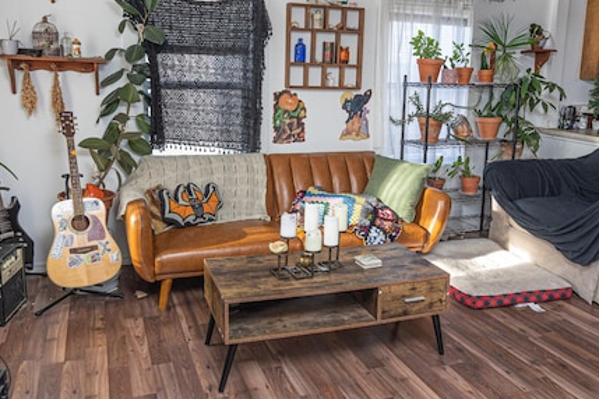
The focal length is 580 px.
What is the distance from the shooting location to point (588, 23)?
5.28 meters

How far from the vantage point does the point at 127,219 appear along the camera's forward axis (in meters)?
3.37

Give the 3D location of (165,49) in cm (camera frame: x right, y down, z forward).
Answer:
(-94, -106, 406)

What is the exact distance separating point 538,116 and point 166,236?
3.67 metres

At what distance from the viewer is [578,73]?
5440 millimetres

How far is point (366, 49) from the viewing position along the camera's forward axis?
4604 millimetres

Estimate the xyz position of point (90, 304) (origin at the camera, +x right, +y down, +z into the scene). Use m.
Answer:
(-1.25, 0.63, 3.54)

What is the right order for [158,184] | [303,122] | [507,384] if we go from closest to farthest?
[507,384] < [158,184] < [303,122]

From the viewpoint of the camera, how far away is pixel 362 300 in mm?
2931

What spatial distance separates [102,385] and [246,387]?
2.10 feet

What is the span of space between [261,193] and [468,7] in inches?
95.3

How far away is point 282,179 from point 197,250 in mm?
1000

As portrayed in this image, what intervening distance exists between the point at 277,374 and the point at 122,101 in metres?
2.26

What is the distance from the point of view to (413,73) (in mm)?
4749

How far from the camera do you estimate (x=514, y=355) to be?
293cm

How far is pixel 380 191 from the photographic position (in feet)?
13.5

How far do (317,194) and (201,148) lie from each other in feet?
3.16

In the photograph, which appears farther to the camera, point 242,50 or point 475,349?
point 242,50

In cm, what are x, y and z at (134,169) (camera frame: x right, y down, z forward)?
(-112, -21, 397)

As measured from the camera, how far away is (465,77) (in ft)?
15.1

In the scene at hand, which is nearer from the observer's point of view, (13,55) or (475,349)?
(475,349)

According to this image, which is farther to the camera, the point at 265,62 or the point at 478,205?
the point at 478,205

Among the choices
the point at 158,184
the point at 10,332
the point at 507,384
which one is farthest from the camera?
the point at 158,184
